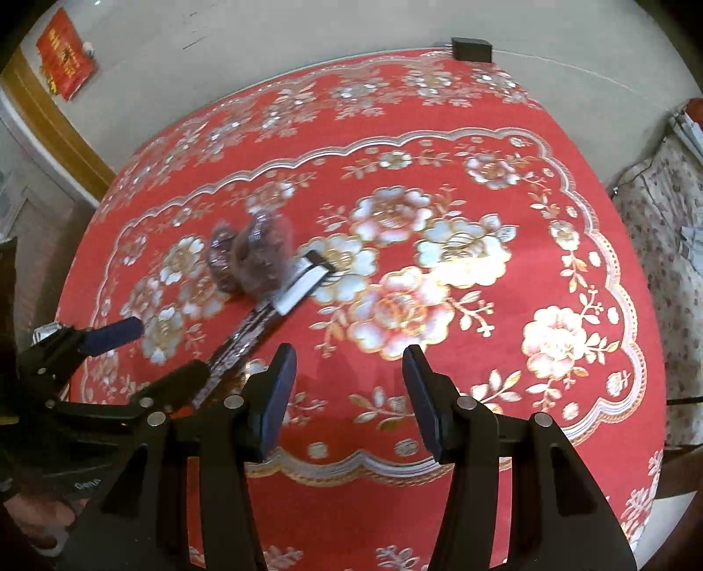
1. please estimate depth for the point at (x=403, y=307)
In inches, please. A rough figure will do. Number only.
6
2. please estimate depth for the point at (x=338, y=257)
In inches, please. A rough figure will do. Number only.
7
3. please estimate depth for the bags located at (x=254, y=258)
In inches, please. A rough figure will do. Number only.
6
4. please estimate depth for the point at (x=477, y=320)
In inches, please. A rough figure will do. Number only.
6
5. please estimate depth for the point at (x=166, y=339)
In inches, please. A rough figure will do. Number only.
8
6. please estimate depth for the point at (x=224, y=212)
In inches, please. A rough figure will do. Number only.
9
